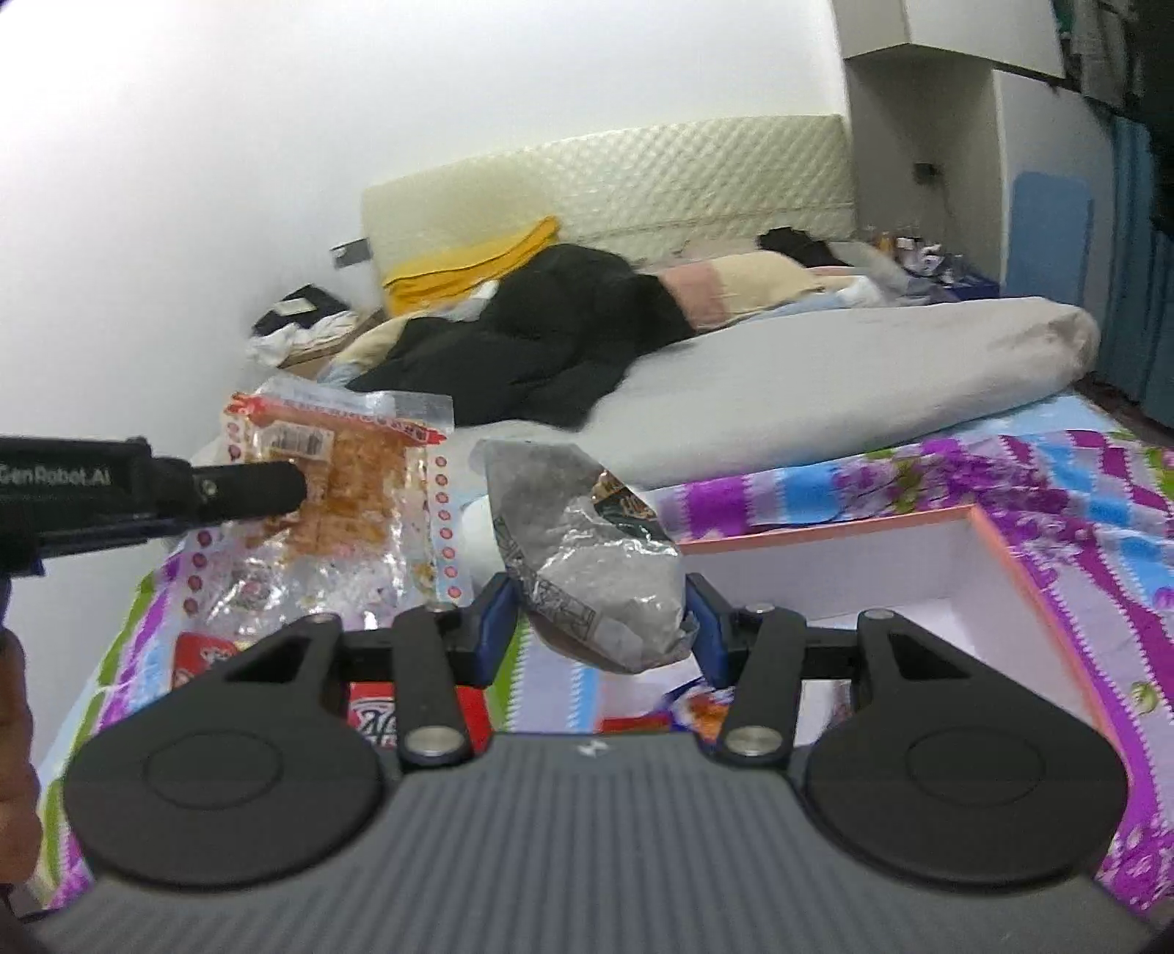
What does the crumpled silver foil snack bag measure across (millimeters)?
Answer:
39
Which one is less deep in the scene, the salmon-pink cardboard box or the crumpled silver foil snack bag?
Answer:
crumpled silver foil snack bag
how far between the salmon-pink cardboard box near x=1021, y=583 and the crumpled silver foil snack bag near x=587, y=566
Report lengths in millimeters.
Answer:
396
